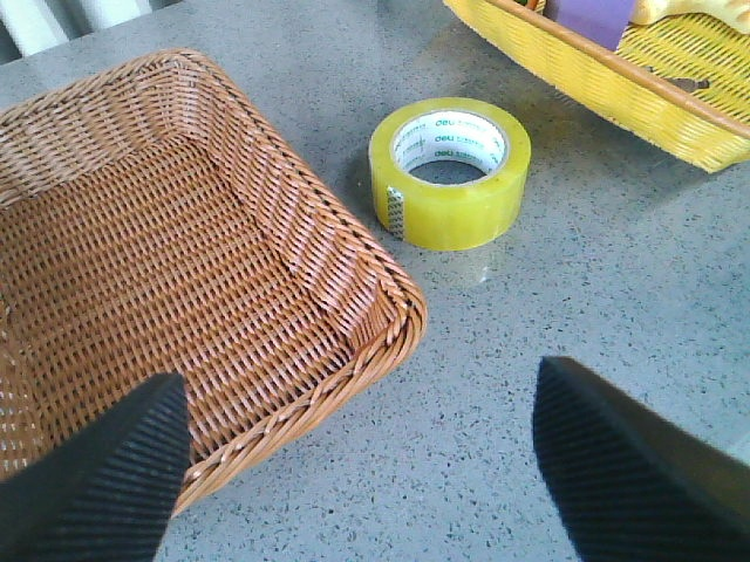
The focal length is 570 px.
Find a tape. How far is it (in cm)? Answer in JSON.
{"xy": [462, 129], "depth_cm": 43.2}
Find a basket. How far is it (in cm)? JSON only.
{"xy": [172, 242], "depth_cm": 40.4}
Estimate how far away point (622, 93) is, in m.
0.418
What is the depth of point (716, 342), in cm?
33.6
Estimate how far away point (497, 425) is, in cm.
31.9
